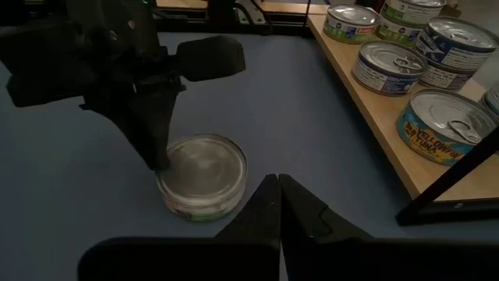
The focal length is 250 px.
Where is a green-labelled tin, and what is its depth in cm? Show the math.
Location: (352, 20)
Endpoints: (326, 17), (374, 29)
Size in the image = sqrt((374 - 326)^2 + (29 - 17)^2) = 49 px
Real size: about 7.9 cm
Distance from the camera = focal length * real size / size in the image = 250 * 7.9 / 49 = 40.3 cm
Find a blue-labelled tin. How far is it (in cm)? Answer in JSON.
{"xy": [456, 43], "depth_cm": 29.8}
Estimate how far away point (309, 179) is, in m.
0.278
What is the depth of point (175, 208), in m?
0.226
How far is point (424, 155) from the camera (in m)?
0.250
